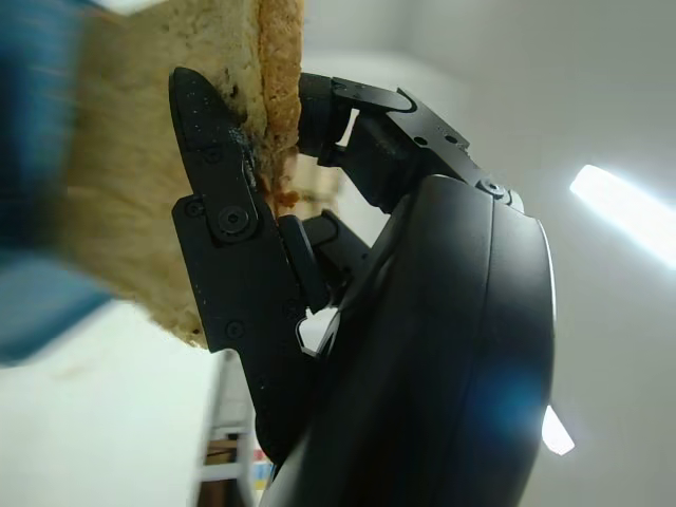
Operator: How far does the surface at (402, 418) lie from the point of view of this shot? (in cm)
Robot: 5 cm
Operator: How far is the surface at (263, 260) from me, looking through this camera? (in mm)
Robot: 75 mm
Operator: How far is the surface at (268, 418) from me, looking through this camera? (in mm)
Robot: 66 mm
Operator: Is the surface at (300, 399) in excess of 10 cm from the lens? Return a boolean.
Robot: False
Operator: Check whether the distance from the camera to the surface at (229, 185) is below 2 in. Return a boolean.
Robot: False
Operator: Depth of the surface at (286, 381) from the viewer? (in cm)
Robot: 7 cm
